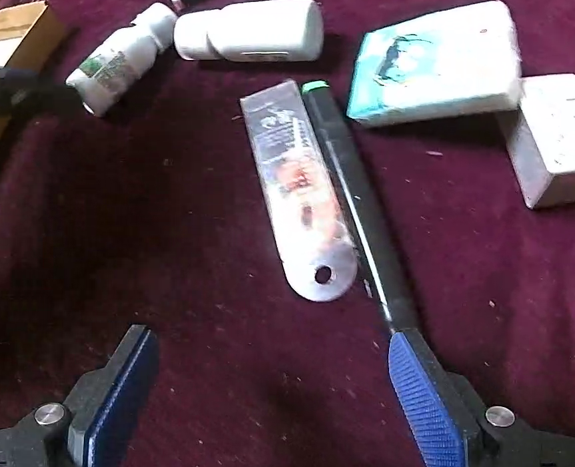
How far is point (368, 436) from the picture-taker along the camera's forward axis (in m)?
0.145

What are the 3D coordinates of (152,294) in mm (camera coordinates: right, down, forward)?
(-64, 29, 187)

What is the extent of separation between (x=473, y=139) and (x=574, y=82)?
2.27 inches

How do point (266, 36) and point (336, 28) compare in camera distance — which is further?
point (336, 28)

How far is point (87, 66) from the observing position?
0.211m

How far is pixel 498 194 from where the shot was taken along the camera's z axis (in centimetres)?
16.5

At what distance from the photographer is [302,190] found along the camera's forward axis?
17.3 cm

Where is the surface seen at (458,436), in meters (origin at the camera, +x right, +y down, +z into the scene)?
(0.034, 0.040, 0.070)

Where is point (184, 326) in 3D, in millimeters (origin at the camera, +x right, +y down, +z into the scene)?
(-47, 42, 178)

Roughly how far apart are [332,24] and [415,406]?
21.0cm

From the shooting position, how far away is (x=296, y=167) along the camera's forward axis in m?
0.176

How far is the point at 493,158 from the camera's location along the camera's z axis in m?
0.171

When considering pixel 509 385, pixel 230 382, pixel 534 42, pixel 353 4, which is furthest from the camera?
pixel 353 4

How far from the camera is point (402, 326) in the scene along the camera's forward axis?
0.478ft

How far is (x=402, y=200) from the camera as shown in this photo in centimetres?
17.5

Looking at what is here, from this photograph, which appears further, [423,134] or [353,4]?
[353,4]

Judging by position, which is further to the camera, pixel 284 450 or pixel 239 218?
pixel 239 218

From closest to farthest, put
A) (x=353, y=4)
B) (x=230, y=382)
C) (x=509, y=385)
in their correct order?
(x=509, y=385) → (x=230, y=382) → (x=353, y=4)

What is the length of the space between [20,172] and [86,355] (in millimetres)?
148

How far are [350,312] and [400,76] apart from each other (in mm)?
102

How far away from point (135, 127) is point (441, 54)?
0.567ft

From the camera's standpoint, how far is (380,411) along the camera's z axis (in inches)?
5.79

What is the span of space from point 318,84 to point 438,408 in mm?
156
